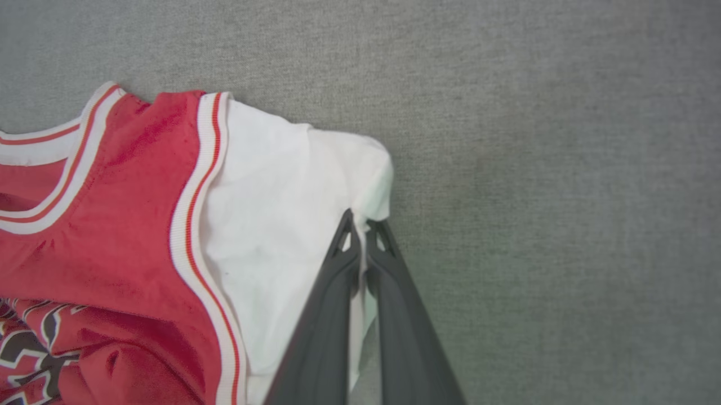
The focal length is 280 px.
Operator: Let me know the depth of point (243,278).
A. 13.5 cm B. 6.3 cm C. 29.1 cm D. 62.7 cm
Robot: A
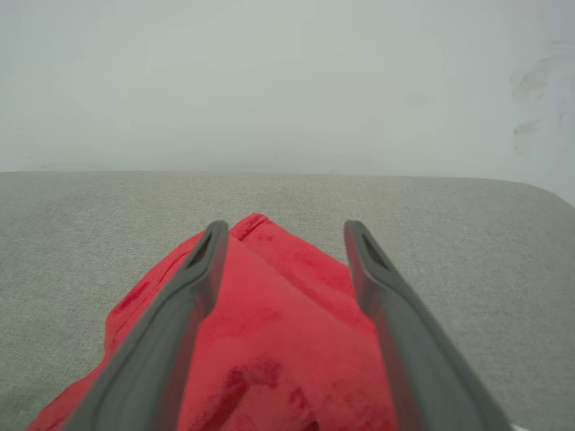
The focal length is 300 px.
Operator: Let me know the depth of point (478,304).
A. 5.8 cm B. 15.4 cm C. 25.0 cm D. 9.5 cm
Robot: C
